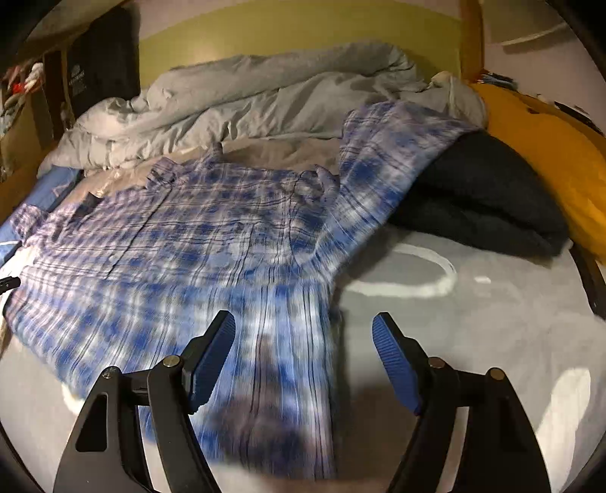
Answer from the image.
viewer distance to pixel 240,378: 0.140 meters.
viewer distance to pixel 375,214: 0.182 meters.
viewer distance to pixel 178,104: 0.487 meters.
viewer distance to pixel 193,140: 0.537 meters.
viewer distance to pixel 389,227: 0.253 meters.
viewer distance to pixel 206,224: 0.281 meters.
